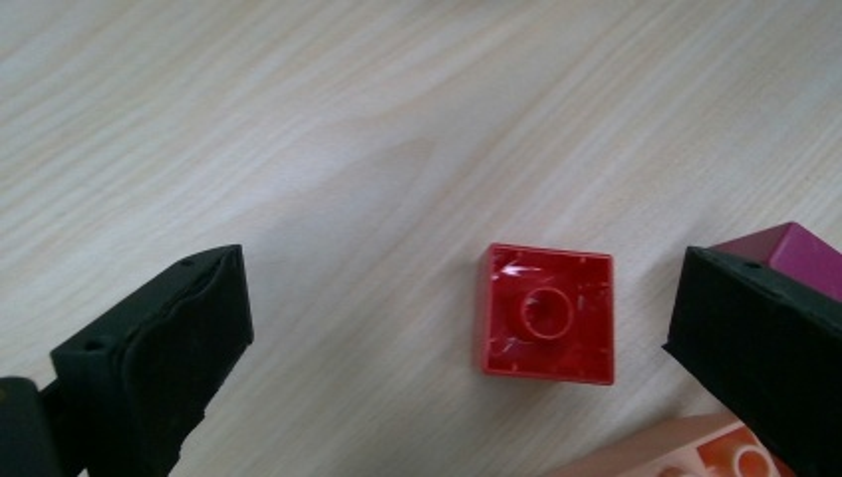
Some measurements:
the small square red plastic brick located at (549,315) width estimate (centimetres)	3.3
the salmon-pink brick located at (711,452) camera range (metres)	0.102
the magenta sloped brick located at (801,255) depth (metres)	0.100
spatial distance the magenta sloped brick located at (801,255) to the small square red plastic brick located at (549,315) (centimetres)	5.9
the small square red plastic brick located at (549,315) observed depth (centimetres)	11.1
